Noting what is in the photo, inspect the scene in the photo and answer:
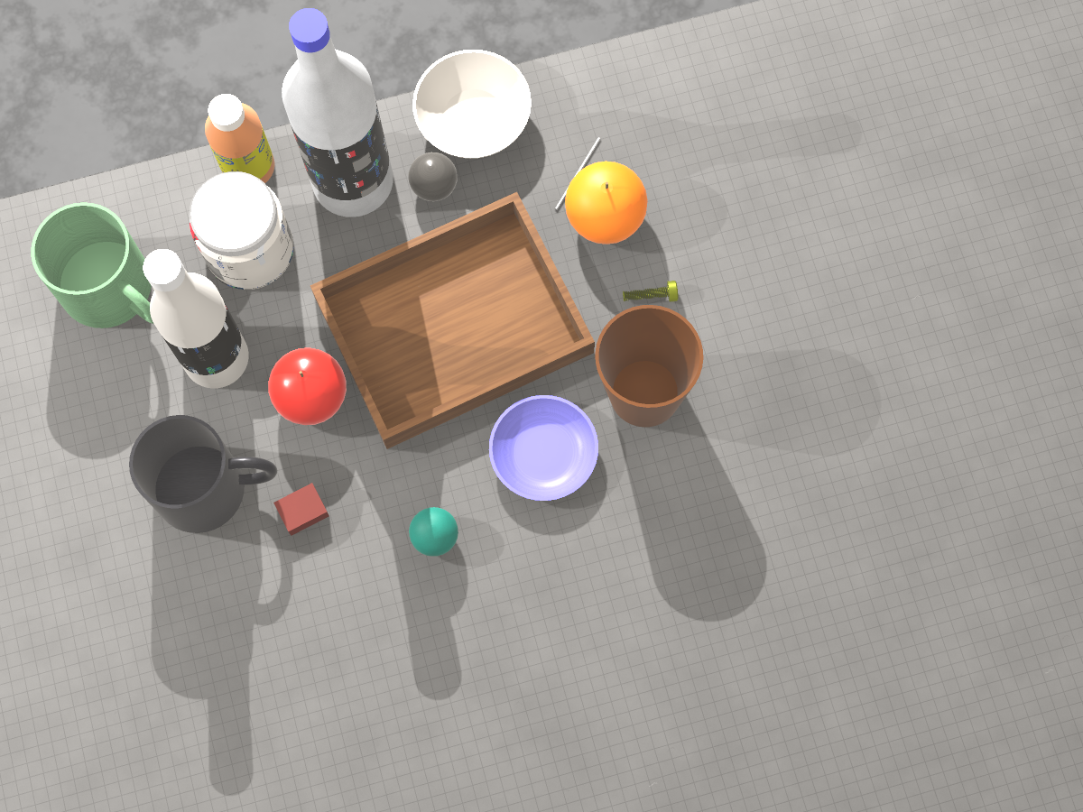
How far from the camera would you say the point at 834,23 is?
1803 mm

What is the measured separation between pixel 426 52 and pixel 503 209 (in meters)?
1.13

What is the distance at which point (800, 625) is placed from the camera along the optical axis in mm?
1640

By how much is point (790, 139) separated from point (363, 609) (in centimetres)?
58.8

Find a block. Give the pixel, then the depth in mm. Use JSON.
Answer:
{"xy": [301, 509], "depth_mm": 1660}

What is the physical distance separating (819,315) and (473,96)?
15.15 inches

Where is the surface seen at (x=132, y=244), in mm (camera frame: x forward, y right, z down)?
(1669, -360, -142)

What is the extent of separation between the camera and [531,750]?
1614 mm

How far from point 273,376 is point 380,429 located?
4.09 inches

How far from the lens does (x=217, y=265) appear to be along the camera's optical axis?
1.68 m

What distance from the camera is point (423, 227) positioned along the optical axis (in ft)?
5.75

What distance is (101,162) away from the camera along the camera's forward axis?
2755 mm

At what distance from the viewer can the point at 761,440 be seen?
66.43 inches

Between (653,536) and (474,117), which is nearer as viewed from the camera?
(653,536)

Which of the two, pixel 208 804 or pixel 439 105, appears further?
pixel 439 105

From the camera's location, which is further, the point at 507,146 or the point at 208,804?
the point at 507,146

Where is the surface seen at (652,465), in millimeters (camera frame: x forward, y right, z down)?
(1683, 99, 53)

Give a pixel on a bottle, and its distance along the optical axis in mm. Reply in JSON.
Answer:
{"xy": [195, 322], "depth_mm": 1566}

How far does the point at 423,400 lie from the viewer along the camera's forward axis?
1.70 meters
